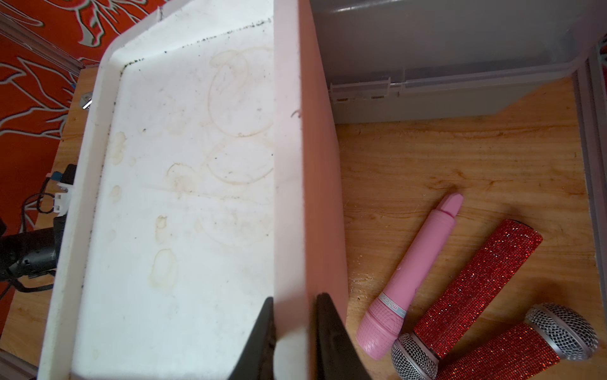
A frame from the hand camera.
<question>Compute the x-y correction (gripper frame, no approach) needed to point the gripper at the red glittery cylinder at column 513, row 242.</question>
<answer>260 millimetres right / 85 millimetres down.</answer>
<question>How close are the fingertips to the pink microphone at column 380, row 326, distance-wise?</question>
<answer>Approximately 241 millimetres.</answer>
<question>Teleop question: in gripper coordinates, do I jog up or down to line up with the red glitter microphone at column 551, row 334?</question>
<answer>Down.</answer>
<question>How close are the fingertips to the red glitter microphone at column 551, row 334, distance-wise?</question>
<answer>Approximately 326 millimetres.</answer>
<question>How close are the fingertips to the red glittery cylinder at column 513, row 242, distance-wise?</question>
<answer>Approximately 309 millimetres.</answer>
